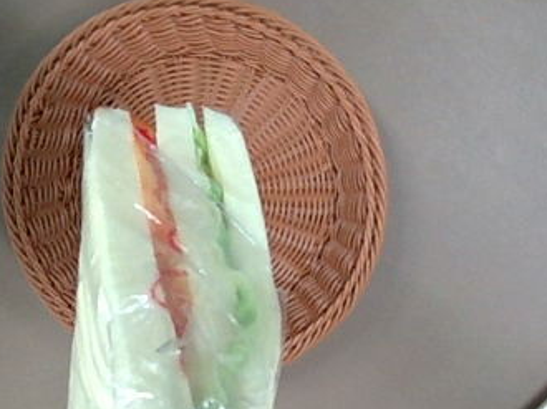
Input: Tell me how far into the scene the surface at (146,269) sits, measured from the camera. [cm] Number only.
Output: 14.1
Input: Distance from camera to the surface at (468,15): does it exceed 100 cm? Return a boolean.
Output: False
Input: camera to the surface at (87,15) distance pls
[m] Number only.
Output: 0.520
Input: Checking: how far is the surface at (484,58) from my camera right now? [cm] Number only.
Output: 50.1
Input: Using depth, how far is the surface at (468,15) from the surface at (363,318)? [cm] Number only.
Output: 25.6
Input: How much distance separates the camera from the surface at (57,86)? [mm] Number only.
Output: 485
